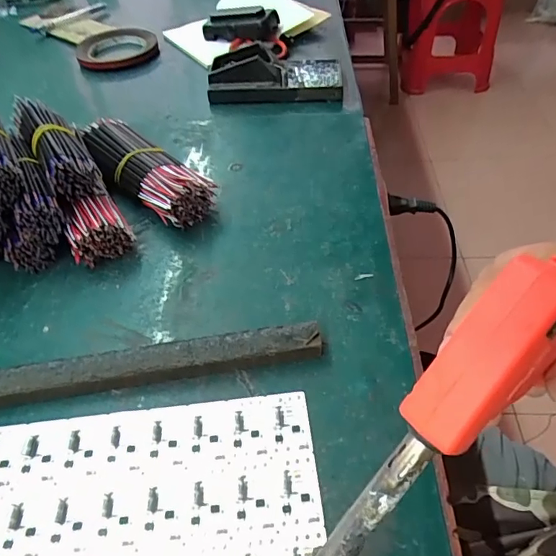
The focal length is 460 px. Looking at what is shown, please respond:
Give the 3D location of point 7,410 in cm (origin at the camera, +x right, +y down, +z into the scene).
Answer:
(-18.2, 9.0, 31.0)

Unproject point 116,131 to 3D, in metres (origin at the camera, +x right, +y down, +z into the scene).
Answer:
(-0.171, -0.155, 0.488)

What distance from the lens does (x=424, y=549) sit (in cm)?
24.3

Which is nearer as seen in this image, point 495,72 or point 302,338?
point 302,338

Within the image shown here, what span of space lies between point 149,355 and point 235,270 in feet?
0.341

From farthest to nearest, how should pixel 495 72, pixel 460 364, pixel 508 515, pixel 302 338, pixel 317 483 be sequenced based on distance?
pixel 495 72, pixel 508 515, pixel 302 338, pixel 317 483, pixel 460 364

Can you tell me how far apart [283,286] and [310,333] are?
62 millimetres

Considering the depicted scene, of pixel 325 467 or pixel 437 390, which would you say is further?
pixel 325 467

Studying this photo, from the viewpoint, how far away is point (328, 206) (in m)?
0.422

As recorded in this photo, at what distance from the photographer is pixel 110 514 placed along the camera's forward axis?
260 mm

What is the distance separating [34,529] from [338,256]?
27.5cm

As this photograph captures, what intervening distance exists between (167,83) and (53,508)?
1.737 ft

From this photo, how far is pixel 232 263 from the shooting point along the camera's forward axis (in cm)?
38.5

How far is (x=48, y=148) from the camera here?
1.256ft

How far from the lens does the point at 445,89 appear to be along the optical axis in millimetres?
2109

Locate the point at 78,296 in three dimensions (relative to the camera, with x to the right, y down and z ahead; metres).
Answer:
(-0.164, 0.015, 0.377)

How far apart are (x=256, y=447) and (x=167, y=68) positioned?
56.6cm

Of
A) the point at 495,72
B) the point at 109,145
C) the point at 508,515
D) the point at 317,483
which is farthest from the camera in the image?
the point at 495,72

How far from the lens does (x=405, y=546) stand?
0.800ft

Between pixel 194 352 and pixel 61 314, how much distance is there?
128mm

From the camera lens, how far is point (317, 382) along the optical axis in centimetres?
30.9

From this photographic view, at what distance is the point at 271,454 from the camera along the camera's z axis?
27.9 cm

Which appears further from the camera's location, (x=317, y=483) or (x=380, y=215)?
(x=380, y=215)
